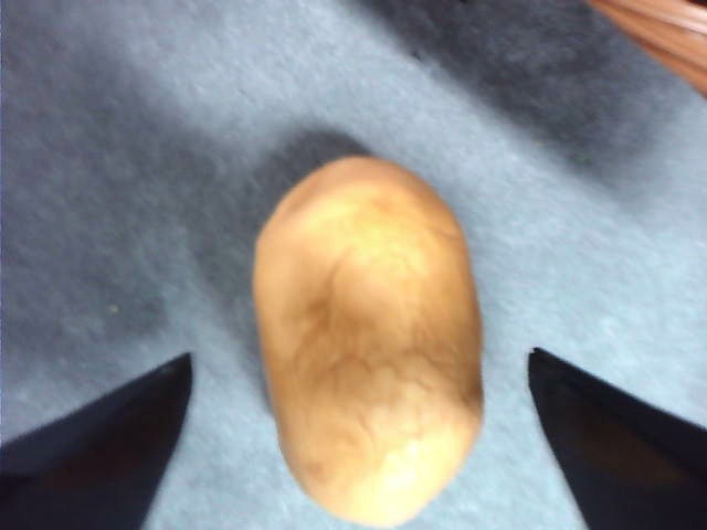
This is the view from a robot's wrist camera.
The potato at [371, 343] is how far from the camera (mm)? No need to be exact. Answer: In camera coordinates, the potato at [371, 343] has a depth of 106 millimetres.
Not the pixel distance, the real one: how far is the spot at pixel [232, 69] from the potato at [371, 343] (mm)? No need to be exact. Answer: The segment joining the spot at pixel [232, 69] and the potato at [371, 343] has a length of 99 millimetres.
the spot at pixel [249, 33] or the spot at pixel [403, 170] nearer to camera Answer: Between the spot at pixel [249, 33] and the spot at pixel [403, 170], the one more in the foreground is the spot at pixel [403, 170].
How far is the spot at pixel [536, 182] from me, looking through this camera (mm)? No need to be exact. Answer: Seen from the camera, the spot at pixel [536, 182] lies at a depth of 169 millimetres.
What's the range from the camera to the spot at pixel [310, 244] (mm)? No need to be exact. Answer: Relative to the camera, the spot at pixel [310, 244] sits at a depth of 110 millimetres.
